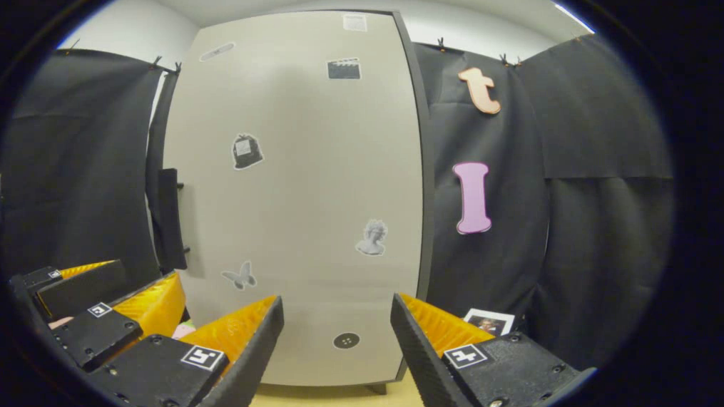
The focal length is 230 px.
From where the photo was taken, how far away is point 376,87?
275 mm

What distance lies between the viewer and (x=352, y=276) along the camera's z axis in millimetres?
277

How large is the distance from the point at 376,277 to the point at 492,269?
26.92 inches

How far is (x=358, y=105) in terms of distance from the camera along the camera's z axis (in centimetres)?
27.2

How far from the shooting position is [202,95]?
243 mm

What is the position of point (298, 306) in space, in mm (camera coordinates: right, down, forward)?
(-79, 152, 270)

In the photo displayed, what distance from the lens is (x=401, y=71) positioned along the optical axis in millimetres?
281

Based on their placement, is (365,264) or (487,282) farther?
(487,282)

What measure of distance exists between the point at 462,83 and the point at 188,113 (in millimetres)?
1003

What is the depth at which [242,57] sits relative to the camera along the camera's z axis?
24.8 centimetres

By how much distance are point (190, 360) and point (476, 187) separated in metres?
0.888

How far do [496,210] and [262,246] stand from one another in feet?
2.639

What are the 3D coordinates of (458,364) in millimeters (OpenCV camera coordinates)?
(40, 66, 63)

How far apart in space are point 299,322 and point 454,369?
10.45 inches

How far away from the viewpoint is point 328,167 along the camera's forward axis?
0.270 meters

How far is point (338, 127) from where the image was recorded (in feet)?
0.885

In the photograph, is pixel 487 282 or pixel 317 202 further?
pixel 487 282

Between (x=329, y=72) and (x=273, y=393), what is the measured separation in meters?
0.697

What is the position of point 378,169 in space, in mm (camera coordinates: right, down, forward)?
(20, -46, 277)

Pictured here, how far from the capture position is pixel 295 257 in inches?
10.56

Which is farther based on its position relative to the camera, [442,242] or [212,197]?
[442,242]
